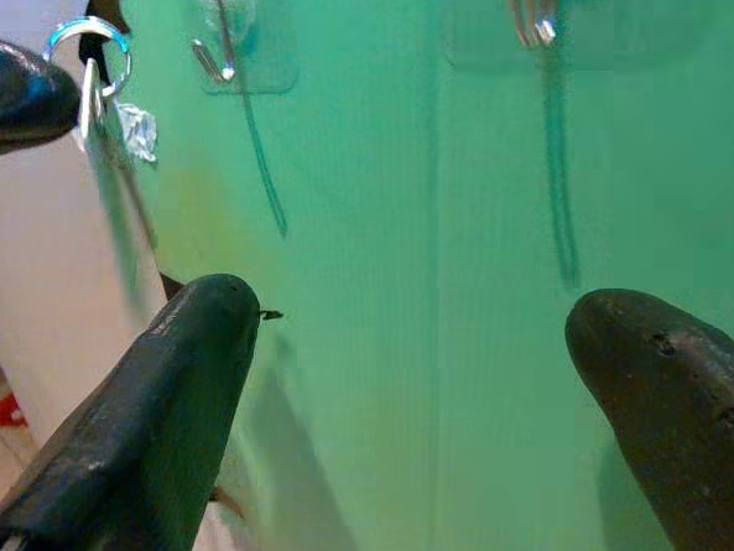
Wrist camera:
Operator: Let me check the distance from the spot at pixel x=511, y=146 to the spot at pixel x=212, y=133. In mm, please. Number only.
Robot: 111
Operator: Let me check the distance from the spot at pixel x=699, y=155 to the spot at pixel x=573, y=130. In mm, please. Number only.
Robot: 23
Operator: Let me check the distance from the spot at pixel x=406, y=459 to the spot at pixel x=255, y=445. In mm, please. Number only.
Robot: 99
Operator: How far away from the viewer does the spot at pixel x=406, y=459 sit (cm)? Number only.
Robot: 17.8
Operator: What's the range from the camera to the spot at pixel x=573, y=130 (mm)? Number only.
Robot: 102
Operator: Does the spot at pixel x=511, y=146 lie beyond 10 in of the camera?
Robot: no
